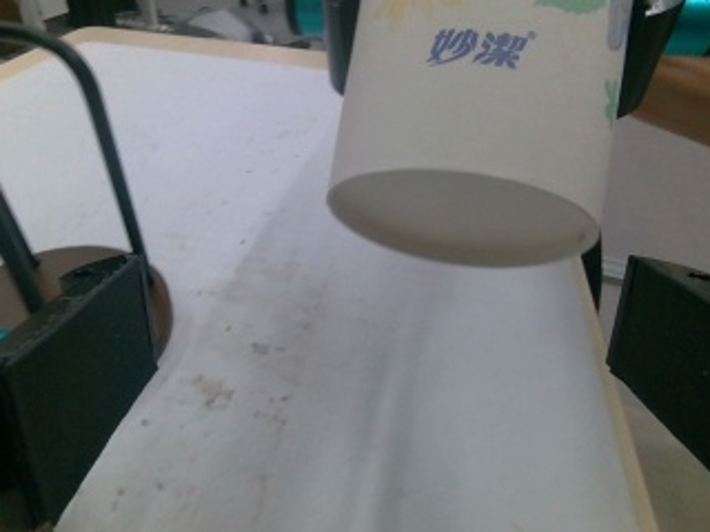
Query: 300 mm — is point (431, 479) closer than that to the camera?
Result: Yes.
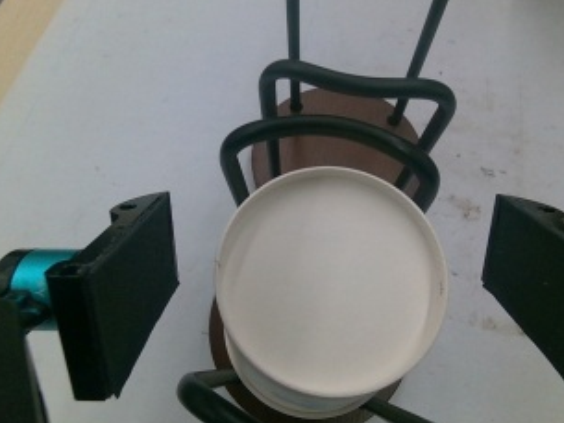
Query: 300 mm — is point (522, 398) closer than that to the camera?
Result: Yes.
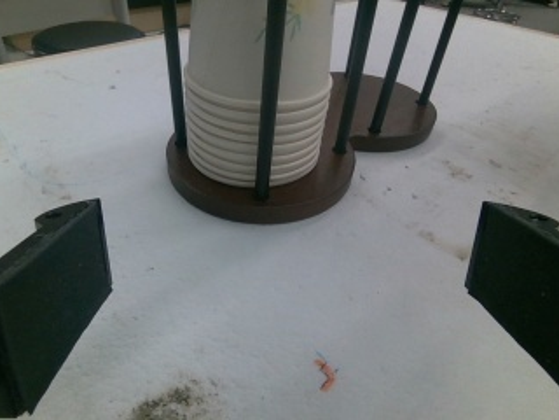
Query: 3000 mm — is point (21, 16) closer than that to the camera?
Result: Yes.
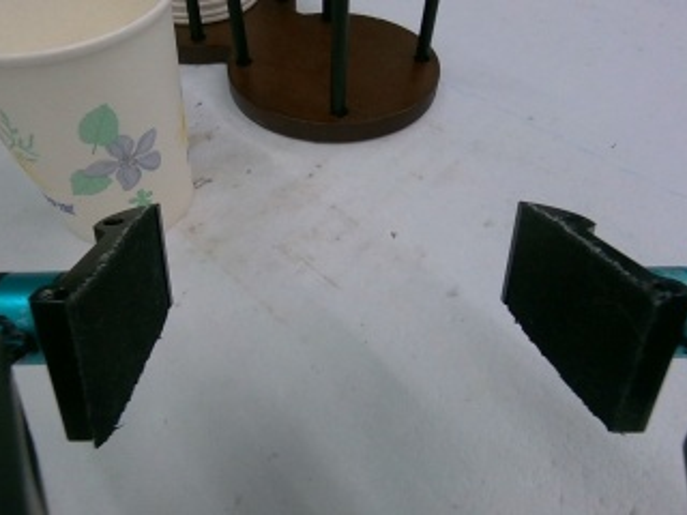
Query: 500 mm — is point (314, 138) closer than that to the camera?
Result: Yes.
